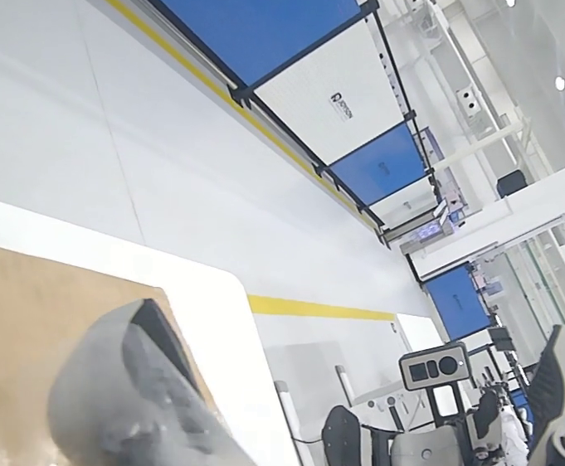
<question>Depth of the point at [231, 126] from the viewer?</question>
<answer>2.91 m</answer>
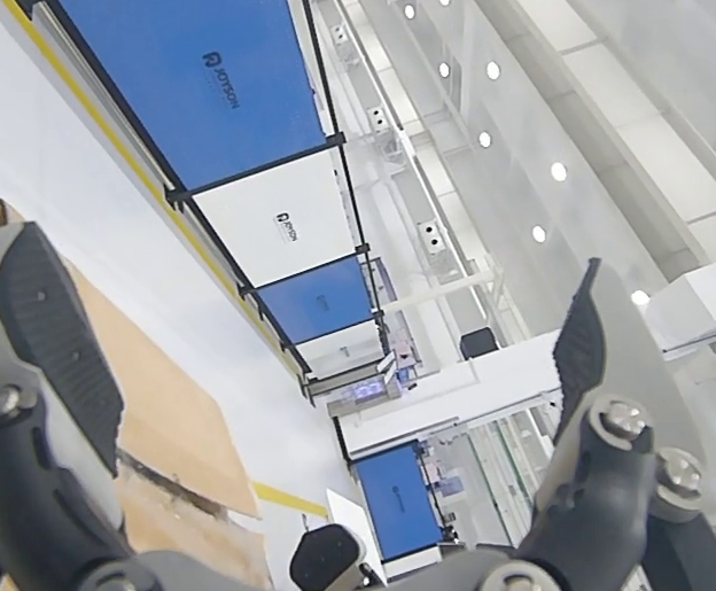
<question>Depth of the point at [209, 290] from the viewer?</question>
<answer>3.77 m</answer>
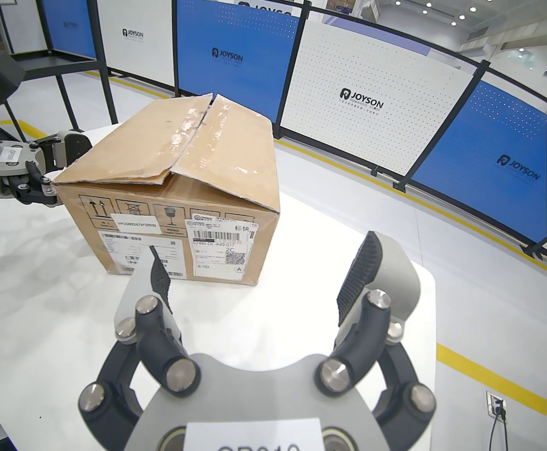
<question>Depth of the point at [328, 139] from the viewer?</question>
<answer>2.26 m</answer>
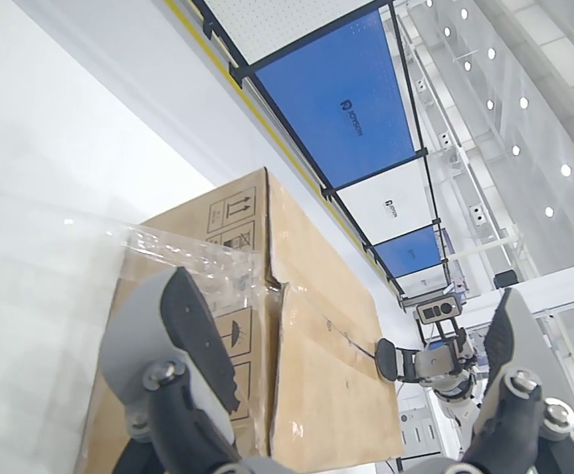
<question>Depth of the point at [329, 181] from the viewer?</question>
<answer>3.43 m</answer>
